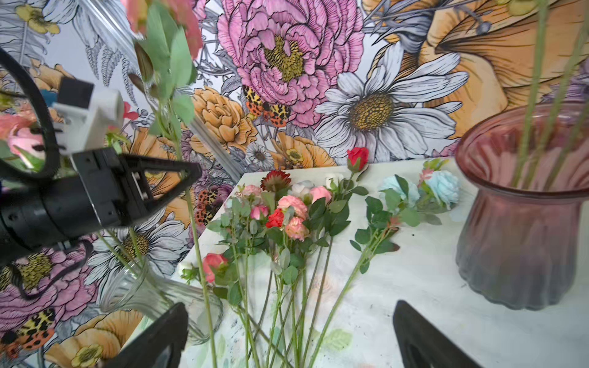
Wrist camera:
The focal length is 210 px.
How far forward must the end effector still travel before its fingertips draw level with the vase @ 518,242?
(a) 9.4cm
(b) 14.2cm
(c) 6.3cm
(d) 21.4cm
(a)
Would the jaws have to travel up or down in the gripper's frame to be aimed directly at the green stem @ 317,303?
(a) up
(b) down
(b)
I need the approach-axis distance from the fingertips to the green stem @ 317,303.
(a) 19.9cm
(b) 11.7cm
(a)
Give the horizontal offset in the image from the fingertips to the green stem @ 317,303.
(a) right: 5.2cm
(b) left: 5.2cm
(a)
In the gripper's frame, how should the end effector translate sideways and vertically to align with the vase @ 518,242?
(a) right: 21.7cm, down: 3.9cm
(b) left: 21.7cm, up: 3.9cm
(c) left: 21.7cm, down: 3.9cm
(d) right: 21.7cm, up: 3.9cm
(a)
